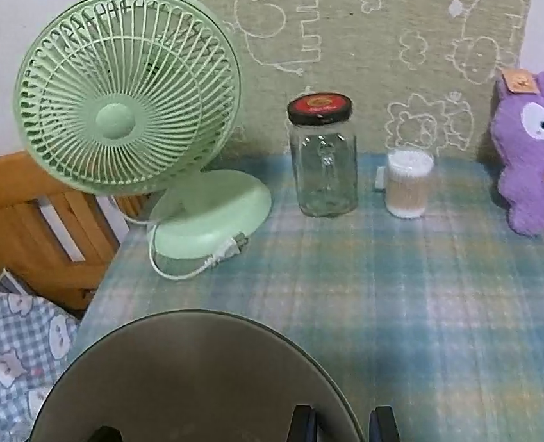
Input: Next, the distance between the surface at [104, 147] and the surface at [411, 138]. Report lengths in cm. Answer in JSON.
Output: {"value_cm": 40.5}
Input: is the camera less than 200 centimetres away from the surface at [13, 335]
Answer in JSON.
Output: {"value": true}
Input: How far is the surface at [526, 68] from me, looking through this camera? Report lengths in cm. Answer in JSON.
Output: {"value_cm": 42.6}
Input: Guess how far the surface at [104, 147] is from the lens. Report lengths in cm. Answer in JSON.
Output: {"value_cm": 33.1}
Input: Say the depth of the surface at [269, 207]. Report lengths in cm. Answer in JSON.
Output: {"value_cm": 51.9}
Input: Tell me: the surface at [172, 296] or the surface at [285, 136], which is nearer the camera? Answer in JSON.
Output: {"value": "surface at [172, 296]"}
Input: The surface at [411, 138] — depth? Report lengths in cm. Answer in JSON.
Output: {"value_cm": 53.9}
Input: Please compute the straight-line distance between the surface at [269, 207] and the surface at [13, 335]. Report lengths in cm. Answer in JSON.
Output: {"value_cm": 66.0}
